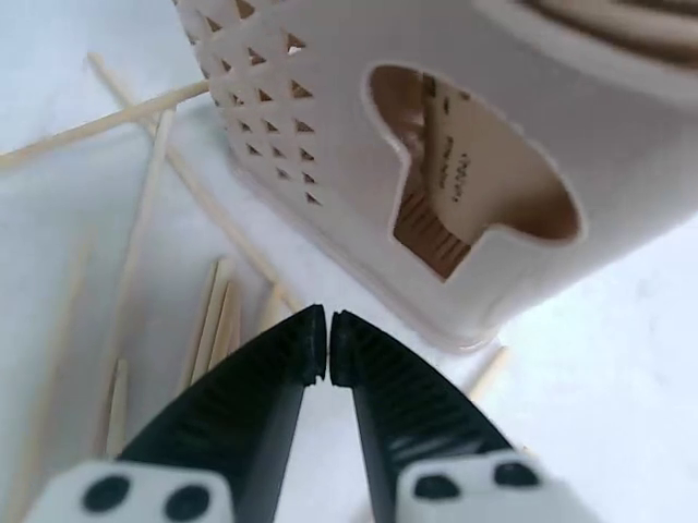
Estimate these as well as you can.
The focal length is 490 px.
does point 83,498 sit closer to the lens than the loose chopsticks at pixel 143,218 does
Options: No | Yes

Yes

